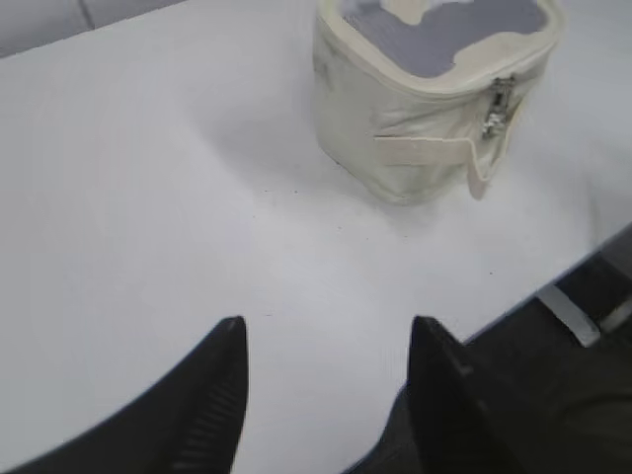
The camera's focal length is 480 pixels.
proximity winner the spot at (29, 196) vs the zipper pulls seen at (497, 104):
The zipper pulls seen at (497, 104)
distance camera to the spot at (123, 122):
51 centimeters
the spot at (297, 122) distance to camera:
51 centimeters
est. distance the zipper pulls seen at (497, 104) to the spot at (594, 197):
16 centimeters
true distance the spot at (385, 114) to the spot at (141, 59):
35 centimeters
